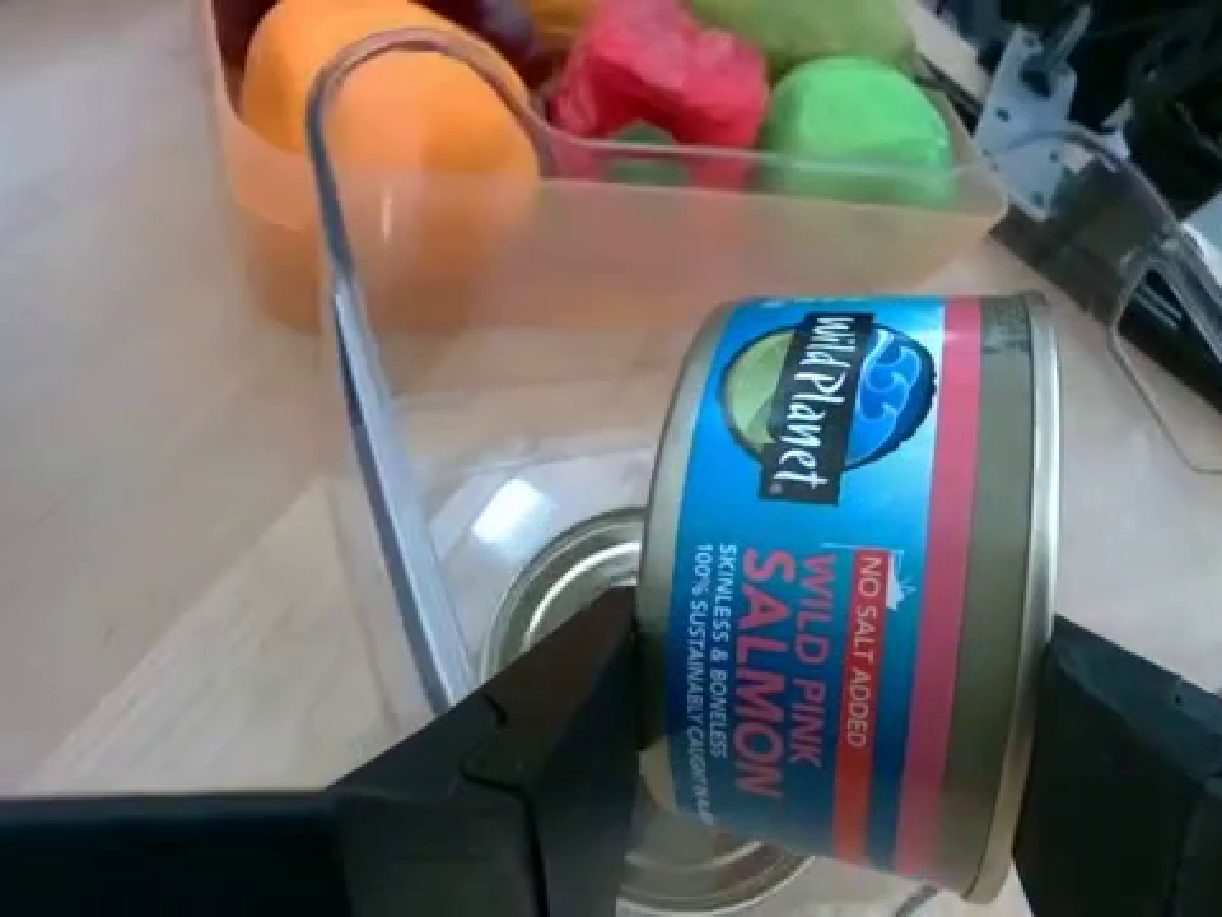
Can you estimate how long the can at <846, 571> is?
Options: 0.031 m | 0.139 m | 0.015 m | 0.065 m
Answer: 0.065 m
